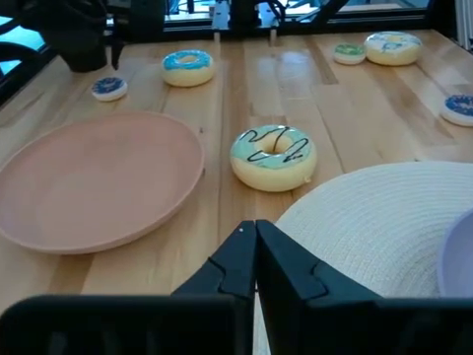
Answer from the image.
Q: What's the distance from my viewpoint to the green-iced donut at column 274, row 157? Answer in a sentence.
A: The estimated depth of the green-iced donut at column 274, row 157 from the camera is 295 mm.
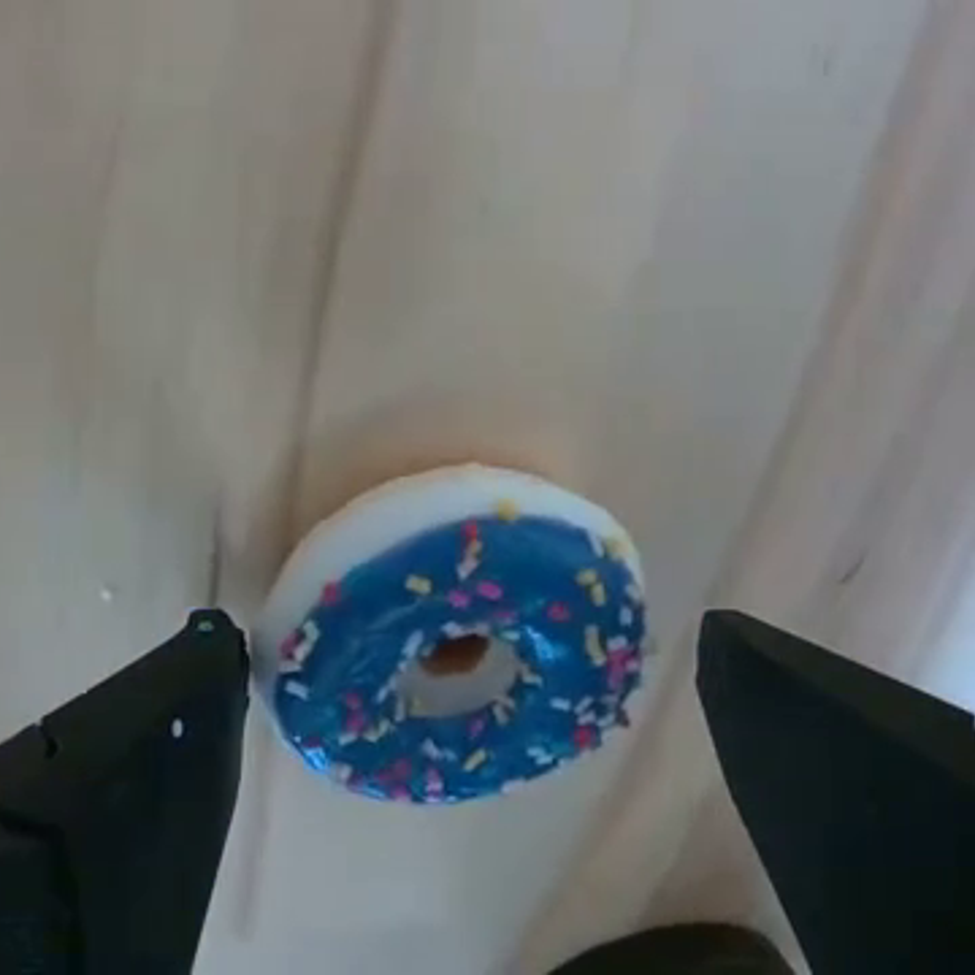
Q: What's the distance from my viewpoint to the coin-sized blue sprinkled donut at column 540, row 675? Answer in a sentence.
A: The estimated depth of the coin-sized blue sprinkled donut at column 540, row 675 from the camera is 102 mm.
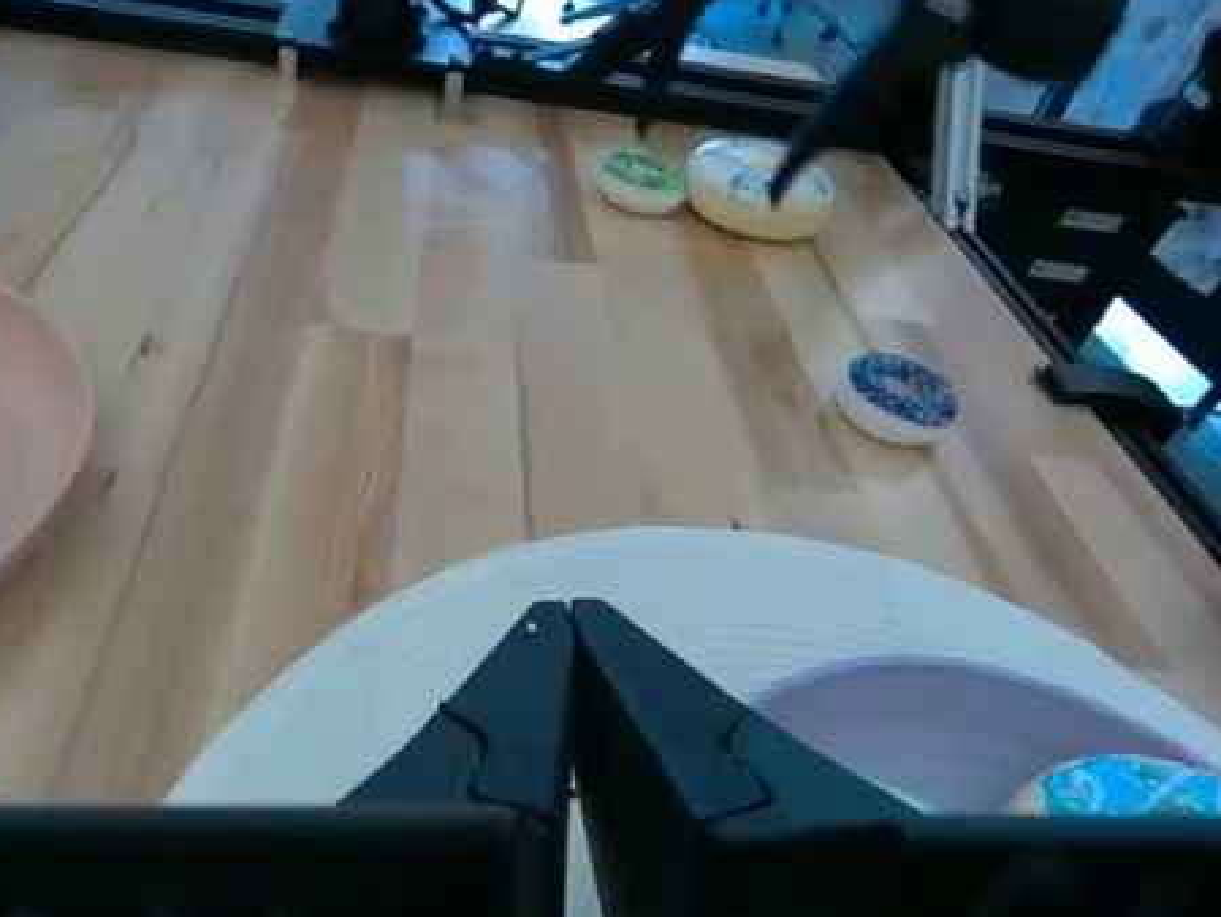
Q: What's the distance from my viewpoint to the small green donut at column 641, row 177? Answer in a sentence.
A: The estimated depth of the small green donut at column 641, row 177 from the camera is 496 mm.
